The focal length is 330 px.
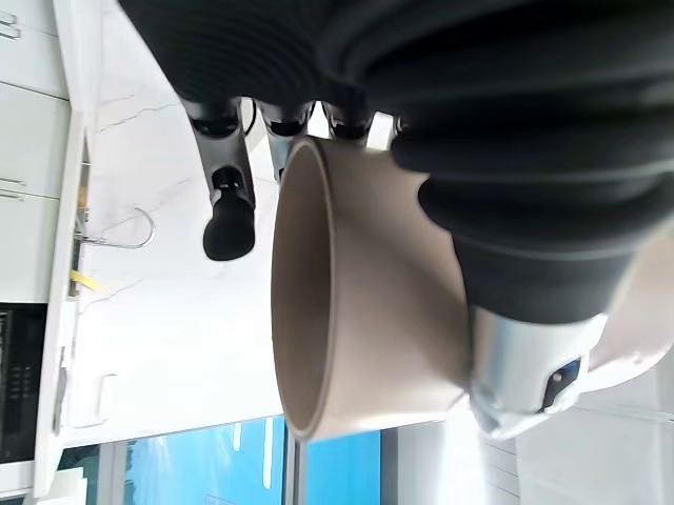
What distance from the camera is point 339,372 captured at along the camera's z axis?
8.6 centimetres

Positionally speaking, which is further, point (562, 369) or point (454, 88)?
point (562, 369)

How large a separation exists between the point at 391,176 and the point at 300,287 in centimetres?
7.5

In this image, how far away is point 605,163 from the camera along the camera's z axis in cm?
4.6

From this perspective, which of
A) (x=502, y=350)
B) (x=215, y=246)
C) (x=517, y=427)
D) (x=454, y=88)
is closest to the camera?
(x=454, y=88)

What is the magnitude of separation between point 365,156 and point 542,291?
0.210ft

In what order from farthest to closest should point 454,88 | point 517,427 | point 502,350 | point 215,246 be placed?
point 215,246 > point 517,427 > point 502,350 > point 454,88

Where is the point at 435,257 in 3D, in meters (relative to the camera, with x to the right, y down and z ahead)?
(0.025, -0.004, 0.089)

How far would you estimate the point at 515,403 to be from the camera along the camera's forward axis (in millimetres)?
81

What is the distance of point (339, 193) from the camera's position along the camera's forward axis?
0.093 m

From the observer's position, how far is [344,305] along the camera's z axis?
0.280 feet

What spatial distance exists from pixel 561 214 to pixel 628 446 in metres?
1.740

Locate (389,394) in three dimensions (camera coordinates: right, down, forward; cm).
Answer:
(1.3, 3.3, 8.9)

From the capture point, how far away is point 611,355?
0.108 m

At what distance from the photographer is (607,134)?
4.5 centimetres

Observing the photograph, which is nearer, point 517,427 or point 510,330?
point 510,330

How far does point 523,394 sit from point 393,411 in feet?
0.112

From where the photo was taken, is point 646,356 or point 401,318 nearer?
point 401,318

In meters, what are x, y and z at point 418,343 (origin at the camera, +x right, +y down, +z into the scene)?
(0.021, 0.019, 0.089)

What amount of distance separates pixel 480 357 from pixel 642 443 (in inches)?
66.31

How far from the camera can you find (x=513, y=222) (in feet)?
0.175

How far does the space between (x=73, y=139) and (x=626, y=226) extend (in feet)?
5.452

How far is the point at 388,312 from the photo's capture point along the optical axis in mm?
88
